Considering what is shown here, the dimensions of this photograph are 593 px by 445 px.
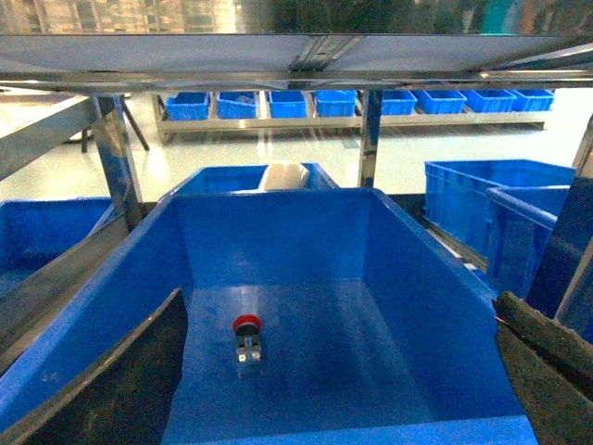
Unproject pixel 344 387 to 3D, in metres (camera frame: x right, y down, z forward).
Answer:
(0.048, 0.190, 0.444)

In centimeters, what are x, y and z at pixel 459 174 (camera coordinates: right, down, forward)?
(36.7, -12.9, 87.9)

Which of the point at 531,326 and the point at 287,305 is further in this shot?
the point at 287,305

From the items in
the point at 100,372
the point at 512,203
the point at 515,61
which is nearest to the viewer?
the point at 100,372

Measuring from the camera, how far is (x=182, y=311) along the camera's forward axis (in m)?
0.098

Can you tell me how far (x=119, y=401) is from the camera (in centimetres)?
6.9

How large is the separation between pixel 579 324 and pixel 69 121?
0.896 m

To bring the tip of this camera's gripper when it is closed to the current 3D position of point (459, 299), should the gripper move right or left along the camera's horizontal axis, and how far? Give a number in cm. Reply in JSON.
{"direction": "right", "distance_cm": 13.3}

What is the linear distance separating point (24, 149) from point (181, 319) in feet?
2.257

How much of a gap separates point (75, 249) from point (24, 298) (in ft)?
0.572

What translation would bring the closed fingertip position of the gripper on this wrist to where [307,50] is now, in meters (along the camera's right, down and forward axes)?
(-0.007, -0.167, 0.198)

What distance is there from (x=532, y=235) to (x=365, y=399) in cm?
34.9

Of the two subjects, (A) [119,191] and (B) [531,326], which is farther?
(A) [119,191]

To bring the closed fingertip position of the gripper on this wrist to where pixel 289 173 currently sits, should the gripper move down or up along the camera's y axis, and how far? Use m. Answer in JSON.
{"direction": "up", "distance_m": 0.167}

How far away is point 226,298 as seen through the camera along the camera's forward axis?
2.070 feet

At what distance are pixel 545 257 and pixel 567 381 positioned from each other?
0.320 meters

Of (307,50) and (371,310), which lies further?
(371,310)

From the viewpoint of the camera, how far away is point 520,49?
28.1 cm

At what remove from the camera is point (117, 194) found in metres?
0.998

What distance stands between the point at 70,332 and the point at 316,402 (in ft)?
0.877

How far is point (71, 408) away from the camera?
0.064 metres

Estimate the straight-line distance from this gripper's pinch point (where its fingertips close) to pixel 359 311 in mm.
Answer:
502

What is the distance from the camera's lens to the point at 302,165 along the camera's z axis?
101.7 centimetres

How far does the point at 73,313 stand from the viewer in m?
0.294

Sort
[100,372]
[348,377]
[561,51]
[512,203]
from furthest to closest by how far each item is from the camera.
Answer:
[512,203]
[348,377]
[561,51]
[100,372]

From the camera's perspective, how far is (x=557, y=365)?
7.7 cm

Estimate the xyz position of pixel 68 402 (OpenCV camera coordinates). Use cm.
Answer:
(-4.2, 3.1, 6.5)
